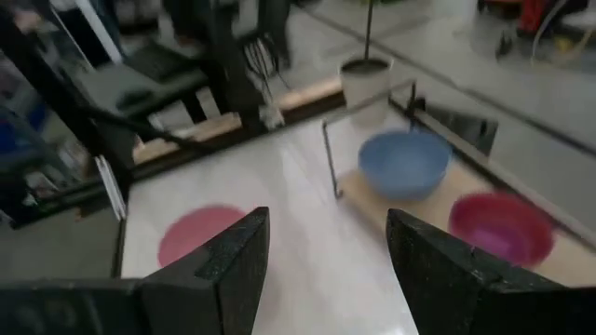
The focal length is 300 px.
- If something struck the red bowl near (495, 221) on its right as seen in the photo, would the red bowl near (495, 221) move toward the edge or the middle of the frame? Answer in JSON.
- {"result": "the middle"}
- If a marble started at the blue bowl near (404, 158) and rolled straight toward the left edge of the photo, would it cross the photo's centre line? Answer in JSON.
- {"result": "yes"}
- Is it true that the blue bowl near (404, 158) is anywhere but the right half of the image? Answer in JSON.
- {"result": "no"}
